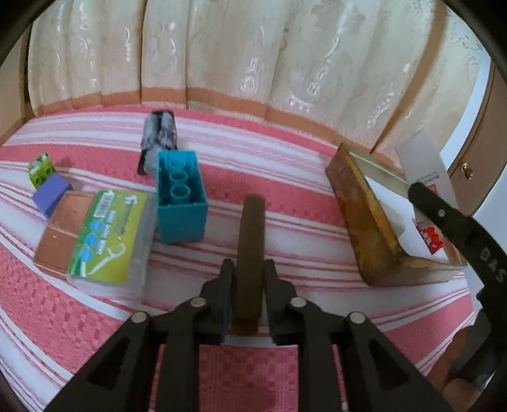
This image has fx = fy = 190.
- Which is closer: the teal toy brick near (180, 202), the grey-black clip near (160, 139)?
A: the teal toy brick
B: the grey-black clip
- A
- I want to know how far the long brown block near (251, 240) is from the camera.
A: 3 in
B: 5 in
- B
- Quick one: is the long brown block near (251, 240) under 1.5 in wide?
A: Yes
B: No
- A
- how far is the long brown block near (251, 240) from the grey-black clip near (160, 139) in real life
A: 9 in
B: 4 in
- B
